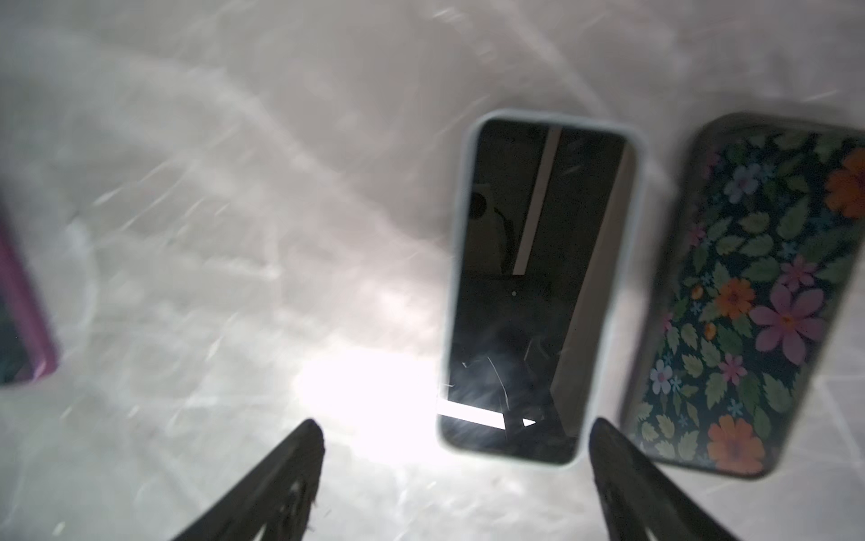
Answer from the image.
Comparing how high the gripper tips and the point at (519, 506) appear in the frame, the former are higher.
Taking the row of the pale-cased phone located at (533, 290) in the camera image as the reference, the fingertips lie below it.
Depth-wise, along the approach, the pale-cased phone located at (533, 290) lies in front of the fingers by 6.2 centimetres.
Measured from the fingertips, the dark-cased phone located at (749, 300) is 13.9 centimetres away.
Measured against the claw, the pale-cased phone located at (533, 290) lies right.
